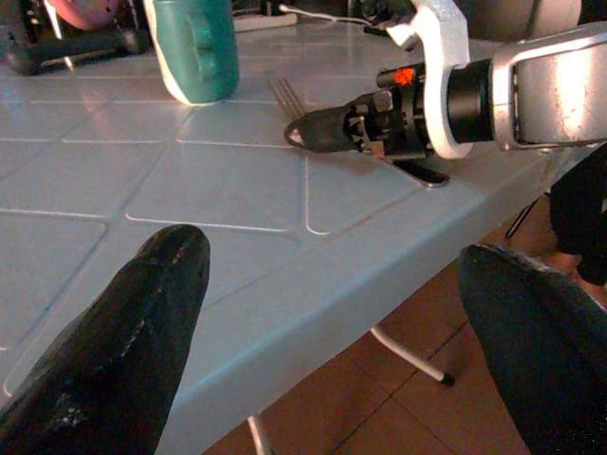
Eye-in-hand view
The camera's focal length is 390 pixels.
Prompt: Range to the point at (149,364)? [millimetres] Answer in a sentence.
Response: Seen from the camera, the point at (149,364) lies at a depth of 66 millimetres.

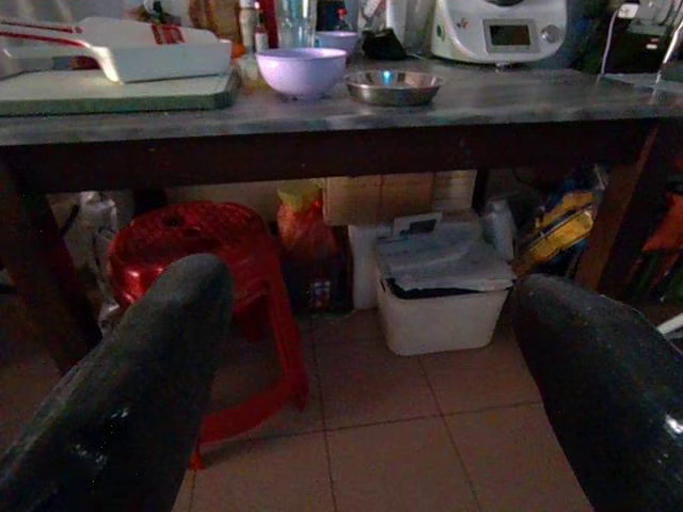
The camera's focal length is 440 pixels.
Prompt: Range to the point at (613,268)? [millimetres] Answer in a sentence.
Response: Seen from the camera, the point at (613,268) lies at a depth of 832 millimetres.

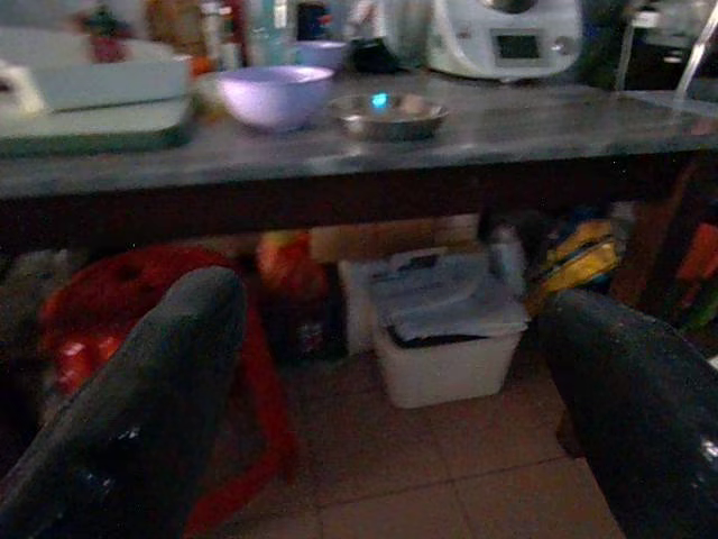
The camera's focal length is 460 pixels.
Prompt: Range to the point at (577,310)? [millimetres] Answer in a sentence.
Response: Seen from the camera, the point at (577,310) lies at a depth of 92 millimetres.

